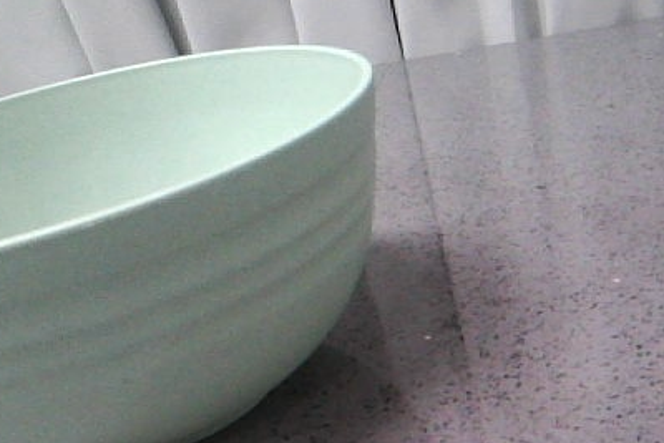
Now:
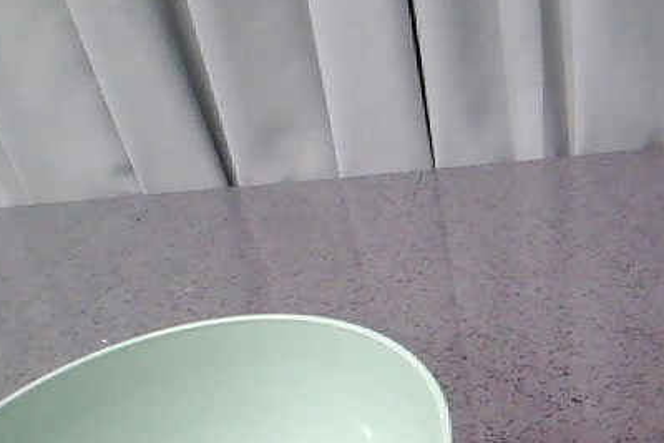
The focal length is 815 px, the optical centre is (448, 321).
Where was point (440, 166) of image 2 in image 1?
[409, 57]
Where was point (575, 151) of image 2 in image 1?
[547, 32]
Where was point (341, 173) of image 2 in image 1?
hidden
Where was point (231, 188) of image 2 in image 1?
hidden
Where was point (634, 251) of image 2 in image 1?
[606, 87]
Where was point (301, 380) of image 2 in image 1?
[229, 114]
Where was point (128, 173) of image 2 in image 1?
hidden
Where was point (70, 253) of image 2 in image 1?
hidden
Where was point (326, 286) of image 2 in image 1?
hidden
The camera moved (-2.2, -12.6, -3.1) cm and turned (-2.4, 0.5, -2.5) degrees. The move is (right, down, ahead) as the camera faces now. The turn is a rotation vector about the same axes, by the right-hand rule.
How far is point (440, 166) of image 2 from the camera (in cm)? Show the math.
In image 1: (409, 57)
Lens distortion: small
Corrected for the turn = (409, 57) rotated by (2.4, -0.5, 2.5) degrees = (414, 17)
Parallax in y = 17 − 166 = -149 px
Pixels from centre = 17 − 321 = -304 px
Depth = (focal length × move down − pixels from centre × move ahead) / parallax = (815 × (-12.6) − (-304) × (-3.1)) / (-149) = (-10269 − 942.4) / (-149) = -11211.4 / (-149) = 75.2 cm
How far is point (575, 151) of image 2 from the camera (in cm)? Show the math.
In image 1: (547, 32)
Lens distortion: small
Corrected for the turn = (547, 32) rotated by (2.4, -0.5, 2.5) degrees = (555, -2)
Parallax in y = -2 − 151 = -153 px
Pixels from centre = -2 − 321 = -323 px
Depth = (focal length × move down − pixels from centre × move ahead) / parallax = (815 × (-12.6) − (-323) × (-3.1)) / (-153) = (-10269 − 1001.3) / (-153) = -11270.3 / (-153) = 73.7 cm
